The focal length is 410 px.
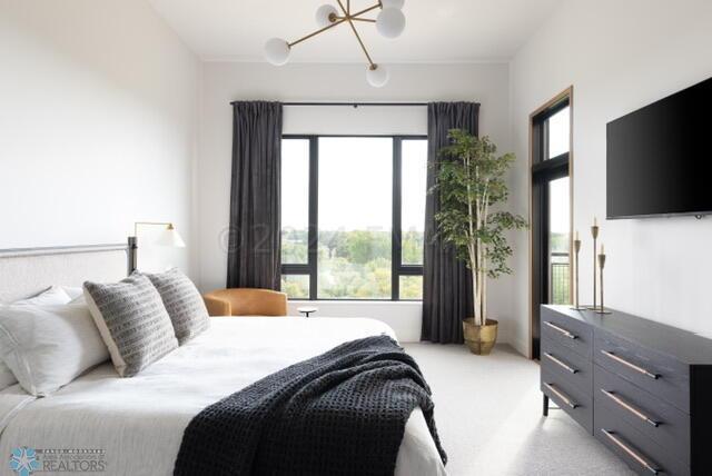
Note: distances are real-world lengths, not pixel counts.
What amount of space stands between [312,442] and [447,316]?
3338 millimetres

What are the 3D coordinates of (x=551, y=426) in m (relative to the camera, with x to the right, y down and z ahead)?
(1.26, 1.22, 2.62)

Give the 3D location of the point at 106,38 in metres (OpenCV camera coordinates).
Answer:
(-1.70, -1.36, 2.78)

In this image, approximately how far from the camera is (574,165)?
3215mm

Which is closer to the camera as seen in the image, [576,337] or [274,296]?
[576,337]

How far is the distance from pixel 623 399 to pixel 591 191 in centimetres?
158

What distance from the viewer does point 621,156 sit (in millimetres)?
2535

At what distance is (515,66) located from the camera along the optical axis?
14.3 feet

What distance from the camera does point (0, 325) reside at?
1.59 meters

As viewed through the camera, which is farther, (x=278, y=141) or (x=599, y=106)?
(x=278, y=141)

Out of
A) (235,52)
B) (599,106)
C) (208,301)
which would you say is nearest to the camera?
(599,106)

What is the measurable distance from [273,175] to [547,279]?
3.01 meters

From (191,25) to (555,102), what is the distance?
11.0ft

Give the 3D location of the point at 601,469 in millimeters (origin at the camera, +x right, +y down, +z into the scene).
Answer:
(1293, 1223, 2146)

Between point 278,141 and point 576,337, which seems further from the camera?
point 278,141

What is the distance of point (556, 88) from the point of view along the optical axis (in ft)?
11.5

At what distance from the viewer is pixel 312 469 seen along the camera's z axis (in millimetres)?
1282

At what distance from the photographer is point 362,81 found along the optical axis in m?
4.51

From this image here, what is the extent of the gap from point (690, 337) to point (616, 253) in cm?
82

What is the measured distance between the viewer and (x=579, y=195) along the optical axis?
315 centimetres

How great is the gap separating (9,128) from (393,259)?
3.47m

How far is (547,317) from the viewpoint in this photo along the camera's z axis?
274cm

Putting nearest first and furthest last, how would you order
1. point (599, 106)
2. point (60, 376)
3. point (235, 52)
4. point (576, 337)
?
1. point (60, 376)
2. point (576, 337)
3. point (599, 106)
4. point (235, 52)
